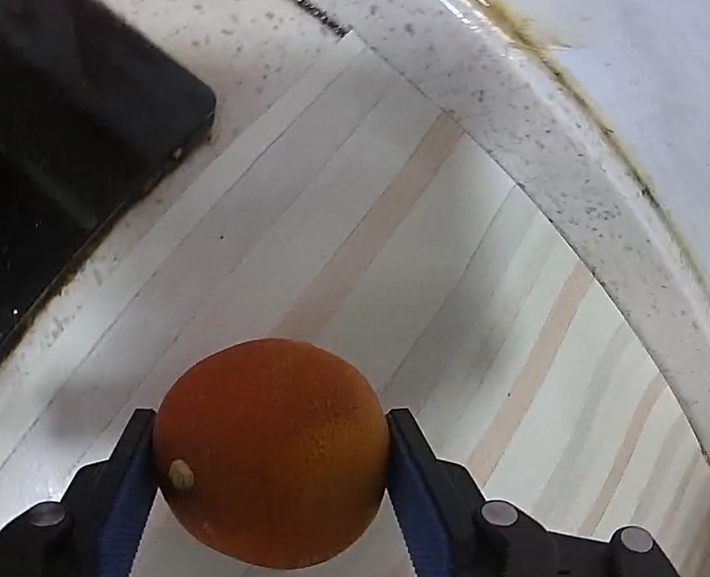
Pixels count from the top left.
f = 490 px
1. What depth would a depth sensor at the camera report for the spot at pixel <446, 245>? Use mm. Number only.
179
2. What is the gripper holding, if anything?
The gripper has a round orange fruit between its two fingers.
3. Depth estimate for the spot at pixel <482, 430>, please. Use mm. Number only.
178
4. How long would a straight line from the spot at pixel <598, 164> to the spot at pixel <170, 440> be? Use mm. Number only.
167
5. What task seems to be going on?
Picking up or placing a fruit
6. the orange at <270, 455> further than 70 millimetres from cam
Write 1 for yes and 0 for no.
1
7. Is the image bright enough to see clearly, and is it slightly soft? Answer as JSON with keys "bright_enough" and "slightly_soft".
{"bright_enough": true, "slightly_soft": true}
